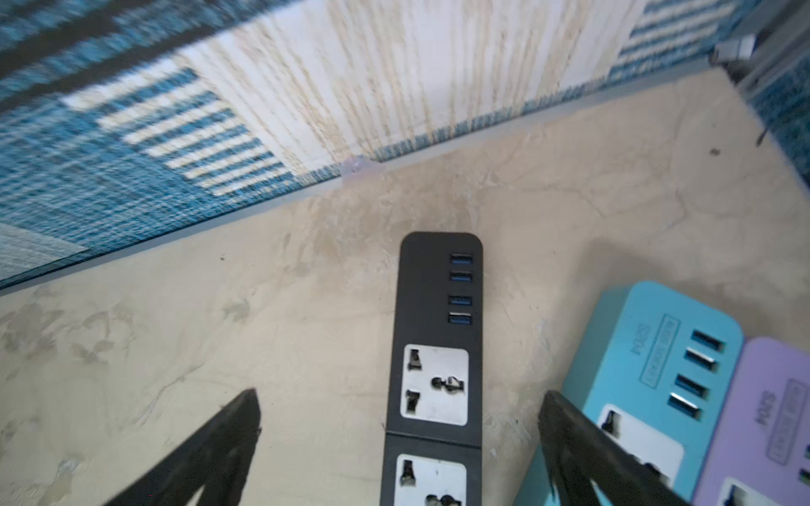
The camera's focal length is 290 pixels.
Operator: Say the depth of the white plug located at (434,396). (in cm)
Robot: 15
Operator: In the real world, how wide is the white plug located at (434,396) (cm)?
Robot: 4
